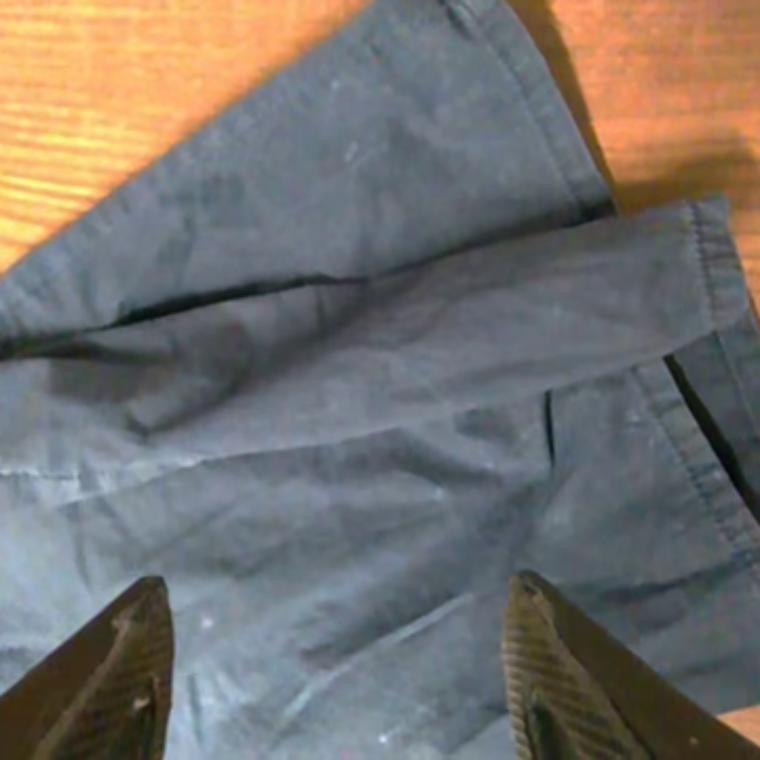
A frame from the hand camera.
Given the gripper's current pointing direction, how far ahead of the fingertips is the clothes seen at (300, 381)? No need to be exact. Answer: 6 in
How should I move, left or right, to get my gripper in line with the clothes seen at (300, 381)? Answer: left
